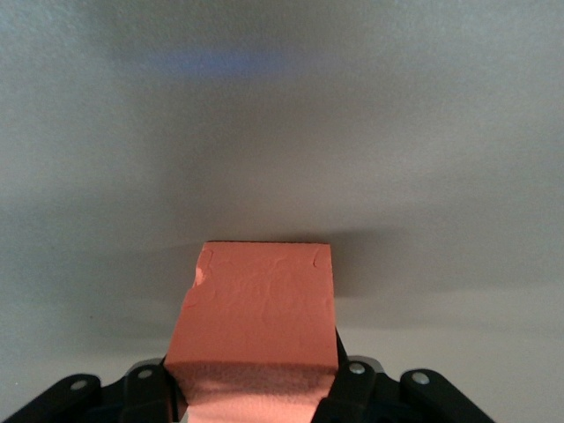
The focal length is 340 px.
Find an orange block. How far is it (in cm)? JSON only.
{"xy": [251, 357], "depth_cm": 11.5}
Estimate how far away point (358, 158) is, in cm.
13.6
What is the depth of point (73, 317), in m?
0.21
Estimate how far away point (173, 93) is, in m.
0.13
